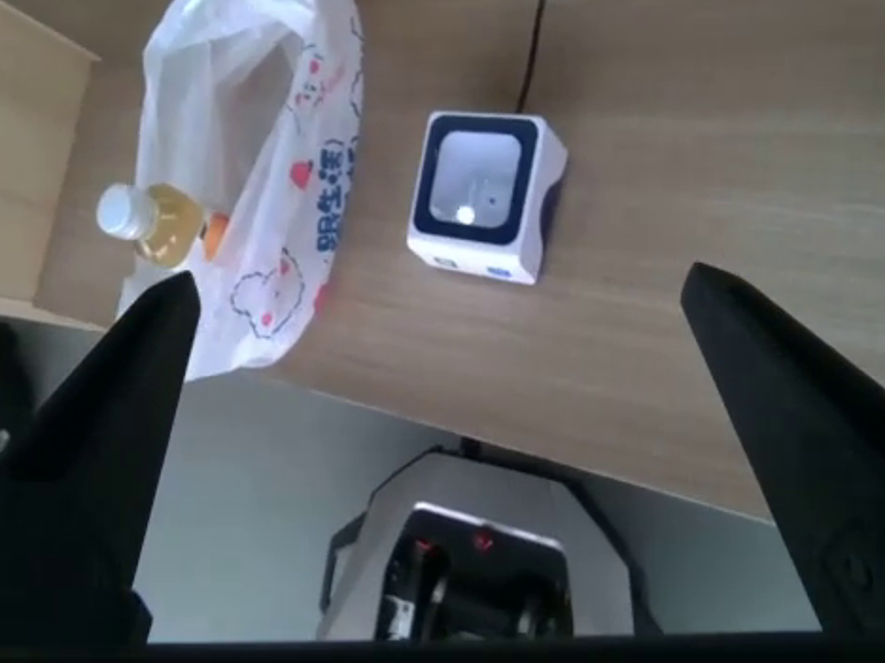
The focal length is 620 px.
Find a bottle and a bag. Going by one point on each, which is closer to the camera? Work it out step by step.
Bottle: pixel (154, 218), depth ≈ 47.0 cm
Bag: pixel (250, 118), depth ≈ 61.8 cm
Comparison: 47.0 < 61.8
Answer: bottle
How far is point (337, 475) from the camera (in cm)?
136.7
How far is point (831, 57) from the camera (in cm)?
40.9
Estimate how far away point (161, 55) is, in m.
0.557
